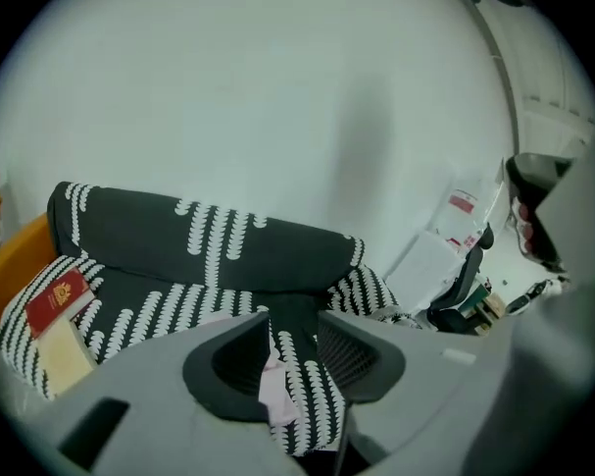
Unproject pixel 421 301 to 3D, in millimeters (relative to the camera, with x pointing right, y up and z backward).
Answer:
(773, -389, -719)

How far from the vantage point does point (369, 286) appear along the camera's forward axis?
592 millimetres

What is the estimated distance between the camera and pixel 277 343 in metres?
0.41

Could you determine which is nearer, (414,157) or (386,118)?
(386,118)

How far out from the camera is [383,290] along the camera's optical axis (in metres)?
0.56

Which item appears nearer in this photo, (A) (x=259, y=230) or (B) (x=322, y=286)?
(A) (x=259, y=230)

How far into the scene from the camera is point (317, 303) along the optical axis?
0.62 m

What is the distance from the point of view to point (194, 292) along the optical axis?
46.8 cm

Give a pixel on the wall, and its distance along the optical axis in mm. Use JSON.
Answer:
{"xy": [274, 109], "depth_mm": 364}

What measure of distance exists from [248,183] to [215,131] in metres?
0.20

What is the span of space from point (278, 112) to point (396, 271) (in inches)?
42.87

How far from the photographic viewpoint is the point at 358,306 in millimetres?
577

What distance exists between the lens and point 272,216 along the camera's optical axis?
545 mm

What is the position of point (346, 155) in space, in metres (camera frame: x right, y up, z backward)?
(0.181, 0.303, -0.493)

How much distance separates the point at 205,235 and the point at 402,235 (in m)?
1.00

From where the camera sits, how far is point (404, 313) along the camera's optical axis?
45.8 centimetres

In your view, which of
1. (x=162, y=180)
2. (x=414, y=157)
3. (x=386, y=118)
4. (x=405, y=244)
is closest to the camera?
(x=162, y=180)

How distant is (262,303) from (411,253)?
0.94 meters
